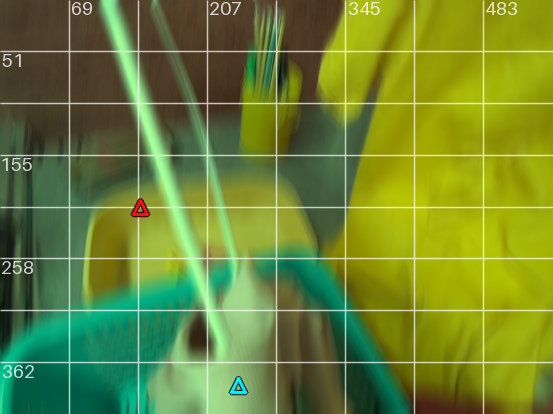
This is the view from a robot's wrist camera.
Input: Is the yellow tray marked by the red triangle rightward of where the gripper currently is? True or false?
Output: False
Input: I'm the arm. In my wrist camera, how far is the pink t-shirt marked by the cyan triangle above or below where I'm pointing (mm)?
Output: Up: 29 millimetres
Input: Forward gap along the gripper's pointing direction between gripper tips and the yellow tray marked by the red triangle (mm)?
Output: 283 millimetres
